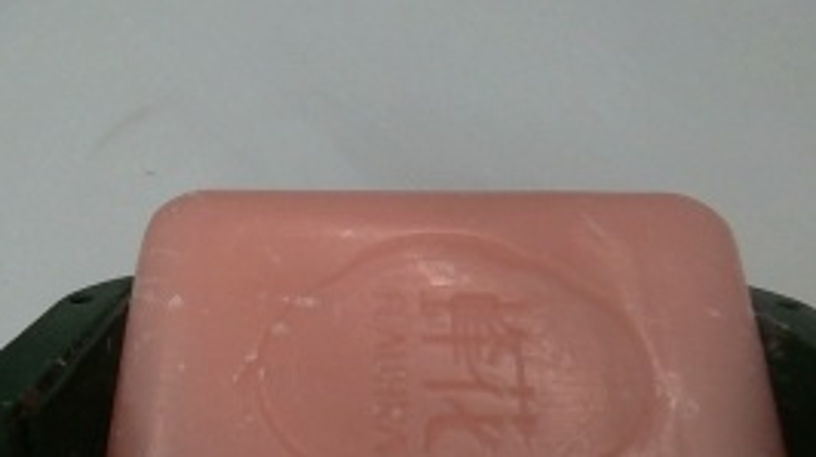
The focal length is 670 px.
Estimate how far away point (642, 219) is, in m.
0.083
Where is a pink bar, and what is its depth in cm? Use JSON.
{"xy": [440, 409], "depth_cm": 7.3}
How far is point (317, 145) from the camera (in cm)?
16.8
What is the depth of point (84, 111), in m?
0.178
